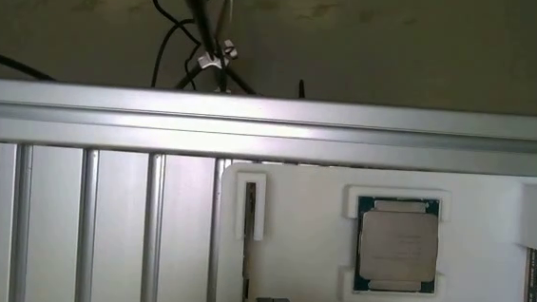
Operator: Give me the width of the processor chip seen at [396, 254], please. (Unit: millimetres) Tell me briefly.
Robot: Width-wise, the processor chip seen at [396, 254] comes in at 43 millimetres.
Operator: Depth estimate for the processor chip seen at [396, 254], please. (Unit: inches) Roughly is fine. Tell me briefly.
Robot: The depth of the processor chip seen at [396, 254] is 8 inches.
